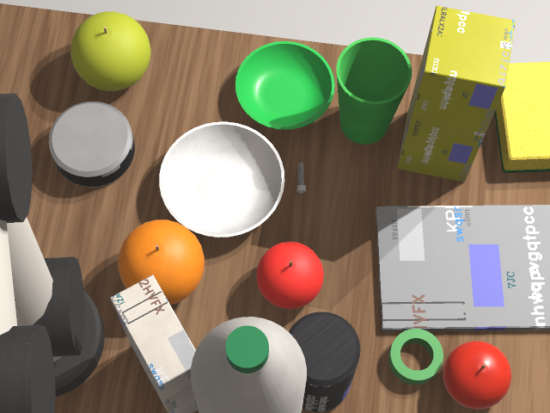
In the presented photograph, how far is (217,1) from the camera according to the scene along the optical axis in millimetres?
2116

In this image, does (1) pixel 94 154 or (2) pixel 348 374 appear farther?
(1) pixel 94 154

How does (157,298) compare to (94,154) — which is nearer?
(157,298)

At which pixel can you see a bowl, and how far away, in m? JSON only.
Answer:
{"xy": [222, 179], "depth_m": 1.139}

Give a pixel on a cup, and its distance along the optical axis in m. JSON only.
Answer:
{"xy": [372, 82], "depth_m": 1.139}

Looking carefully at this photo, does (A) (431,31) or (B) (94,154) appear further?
(B) (94,154)

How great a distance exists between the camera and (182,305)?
1.092 metres

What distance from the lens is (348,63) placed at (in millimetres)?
1093

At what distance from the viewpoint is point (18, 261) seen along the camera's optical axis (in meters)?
0.842

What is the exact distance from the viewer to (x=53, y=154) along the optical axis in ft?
3.660

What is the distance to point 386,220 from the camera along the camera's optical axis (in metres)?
1.116

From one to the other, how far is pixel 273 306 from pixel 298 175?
14.1 centimetres

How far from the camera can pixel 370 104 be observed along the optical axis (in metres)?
1.051

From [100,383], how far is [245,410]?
0.989 ft

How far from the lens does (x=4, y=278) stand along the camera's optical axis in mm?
735

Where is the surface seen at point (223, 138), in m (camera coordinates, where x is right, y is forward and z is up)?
(-0.053, 1.142, 0.070)

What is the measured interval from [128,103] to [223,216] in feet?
0.545

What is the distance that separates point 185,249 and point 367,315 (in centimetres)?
19.5

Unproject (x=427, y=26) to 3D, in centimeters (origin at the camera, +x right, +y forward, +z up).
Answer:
(29.1, 210.0, 34.4)
